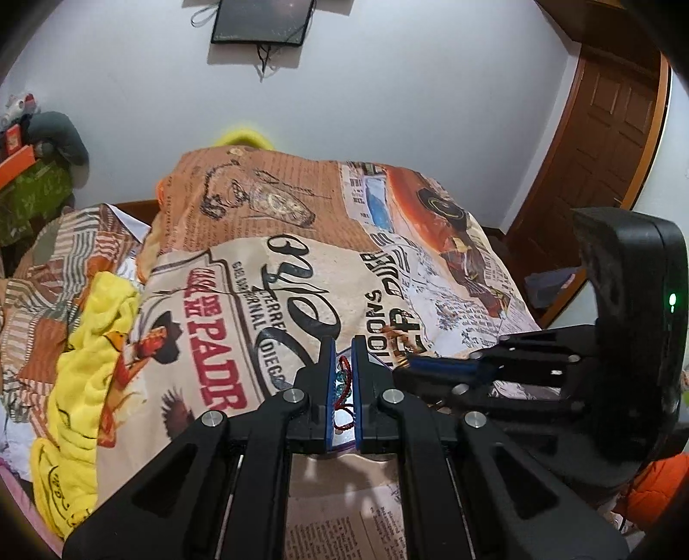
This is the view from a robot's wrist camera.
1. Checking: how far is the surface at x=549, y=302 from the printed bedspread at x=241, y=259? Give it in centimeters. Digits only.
171.4
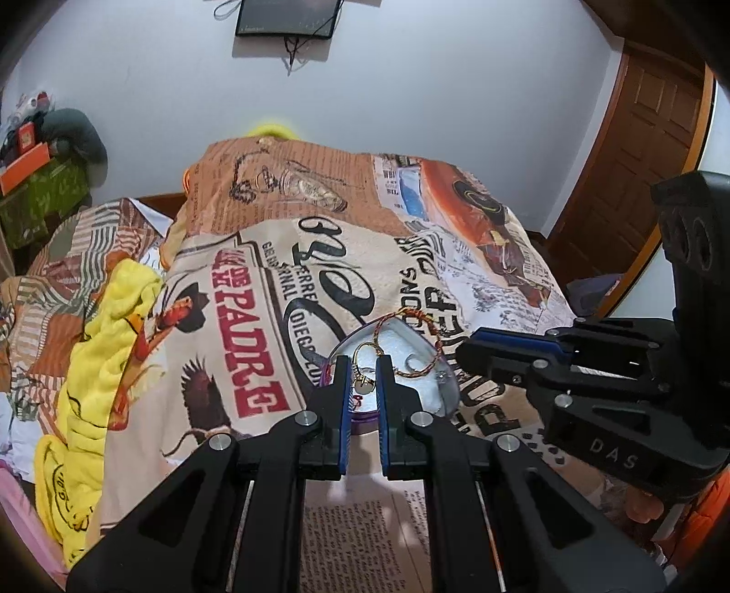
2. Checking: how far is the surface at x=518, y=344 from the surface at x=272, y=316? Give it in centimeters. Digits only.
19.4
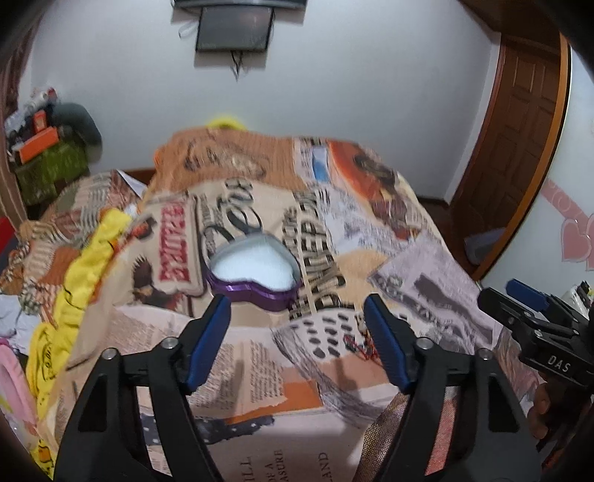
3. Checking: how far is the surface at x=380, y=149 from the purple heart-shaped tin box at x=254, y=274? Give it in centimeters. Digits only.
160.0
